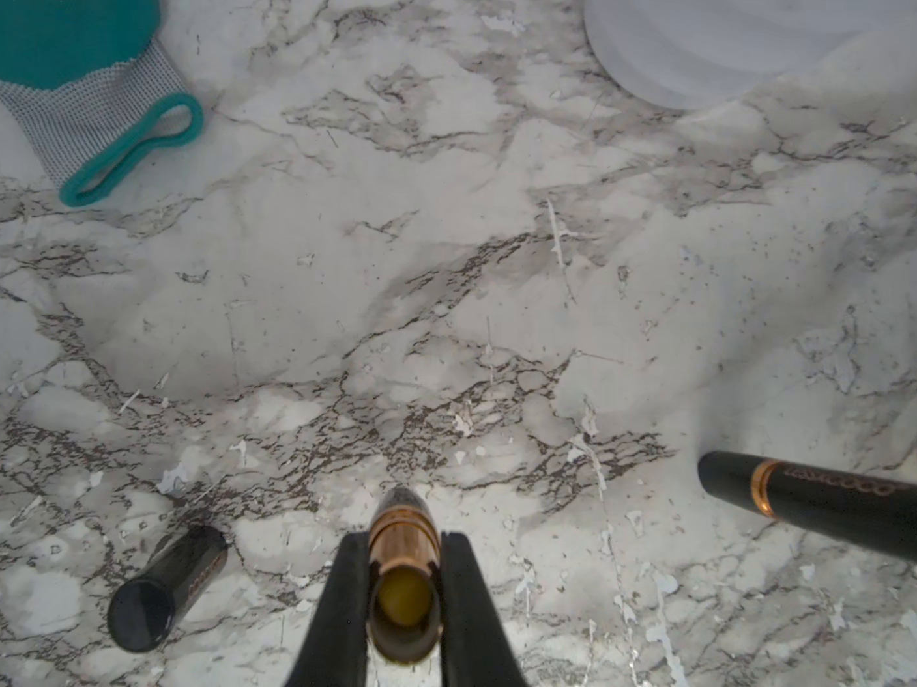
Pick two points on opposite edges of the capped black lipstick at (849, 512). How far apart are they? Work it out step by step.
Actual size ~ 2.0 cm
Edge pixels: (840, 541), (861, 475)
Apparent size = sqrt((861 - 840)**2 + (541 - 475)**2) = 69 px
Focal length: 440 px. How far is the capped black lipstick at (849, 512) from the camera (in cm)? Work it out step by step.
Depth = focal length * actual size / apparent size = 440 * 2.0 / 69 = 12.8 cm
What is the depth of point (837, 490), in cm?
13.4
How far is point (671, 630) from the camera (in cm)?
17.8
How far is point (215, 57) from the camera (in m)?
0.204
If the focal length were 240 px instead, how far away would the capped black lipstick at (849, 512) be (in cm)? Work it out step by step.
Depth = focal length * actual size / apparent size = 240 * 2.0 / 69 = 7.0 cm
